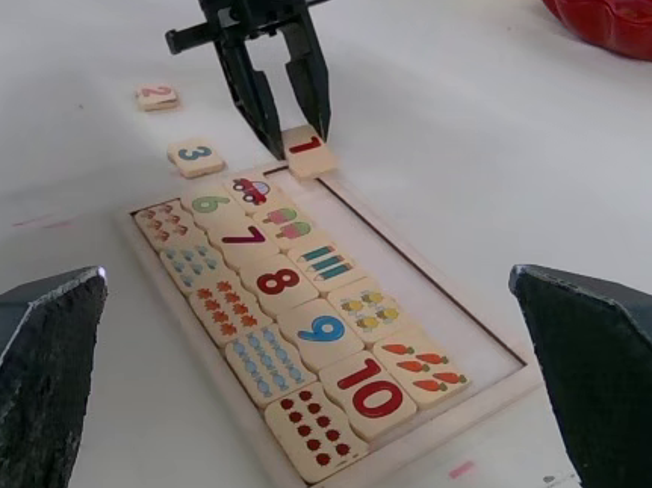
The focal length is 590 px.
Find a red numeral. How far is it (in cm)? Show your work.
Position in the image: (285, 278)
Edges: (259, 287), (298, 275)
Span in pixels = sqrt((298 - 259)^2 + (287 - 275)^2) = 41 px
Physical span: about 2.0 cm
Distance from the camera = focal length * physical span / span in pixels = 590 * 2.0 / 41 = 28.8 cm
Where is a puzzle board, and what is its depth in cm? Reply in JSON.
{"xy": [472, 373], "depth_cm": 24.5}
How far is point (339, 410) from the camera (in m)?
0.229
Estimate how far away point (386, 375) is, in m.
0.242
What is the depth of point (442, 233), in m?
0.317
